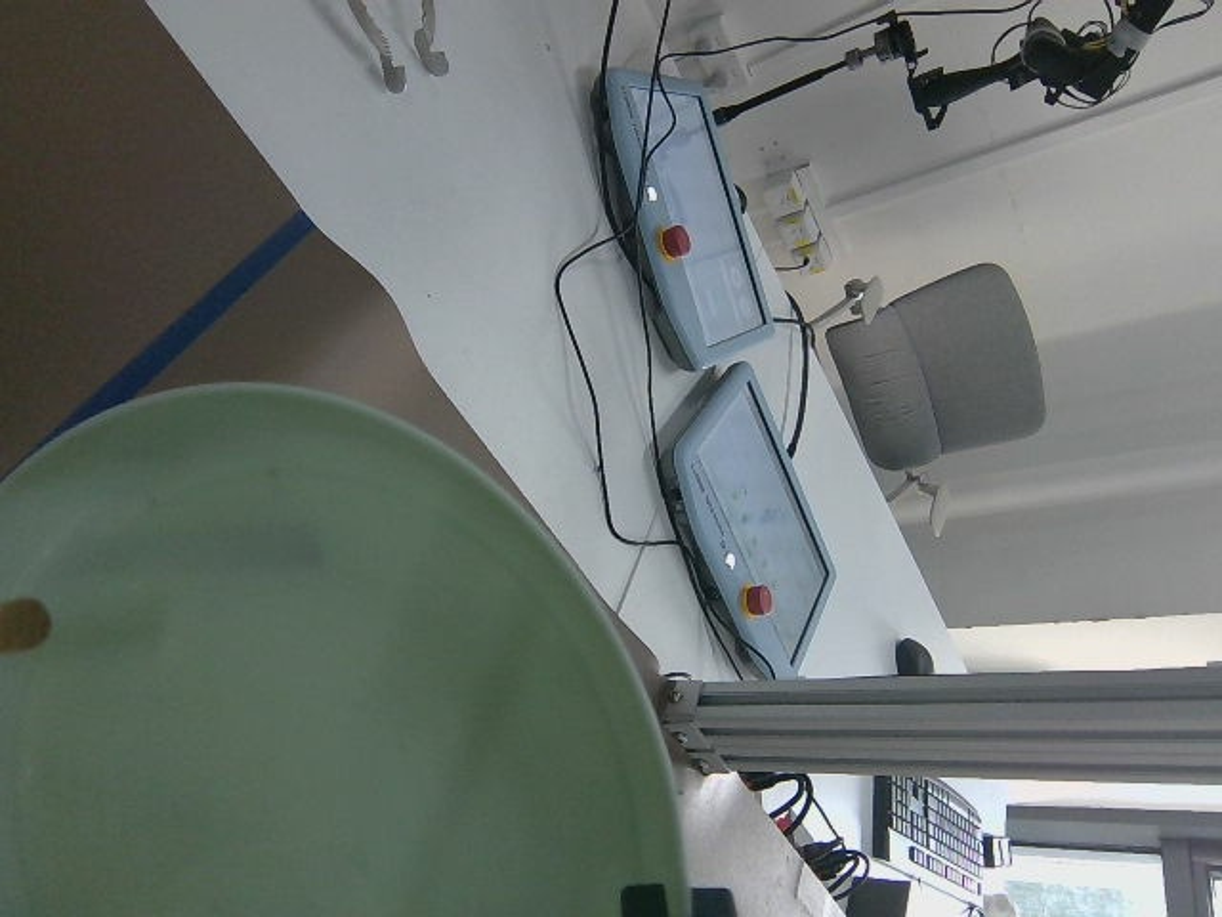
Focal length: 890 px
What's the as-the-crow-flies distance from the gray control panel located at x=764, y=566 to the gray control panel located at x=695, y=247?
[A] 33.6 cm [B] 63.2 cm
[A]
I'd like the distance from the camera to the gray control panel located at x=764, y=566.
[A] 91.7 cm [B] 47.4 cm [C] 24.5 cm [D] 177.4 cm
[A]
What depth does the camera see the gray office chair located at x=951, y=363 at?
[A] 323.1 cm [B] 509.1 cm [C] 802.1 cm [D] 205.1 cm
[D]
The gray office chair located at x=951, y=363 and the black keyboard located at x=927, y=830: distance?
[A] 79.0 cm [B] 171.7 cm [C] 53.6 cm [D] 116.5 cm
[D]
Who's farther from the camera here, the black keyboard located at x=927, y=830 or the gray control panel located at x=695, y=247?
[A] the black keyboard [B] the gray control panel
[A]
